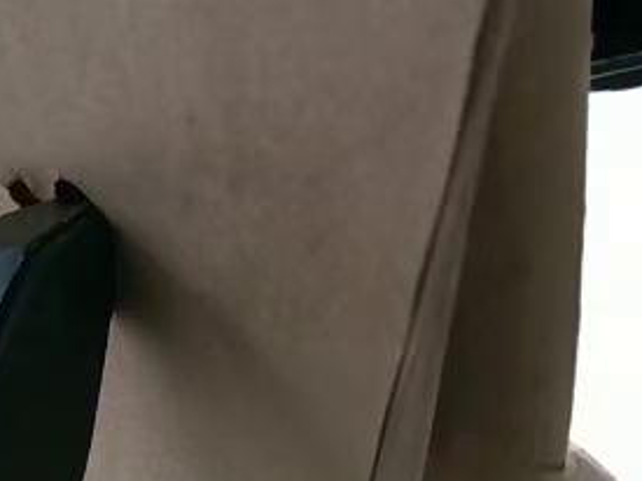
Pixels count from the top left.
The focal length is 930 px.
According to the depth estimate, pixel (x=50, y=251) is 8.0 cm from the camera.
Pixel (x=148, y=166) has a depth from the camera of 8.5 cm.
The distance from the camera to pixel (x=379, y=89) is 6.4 cm.
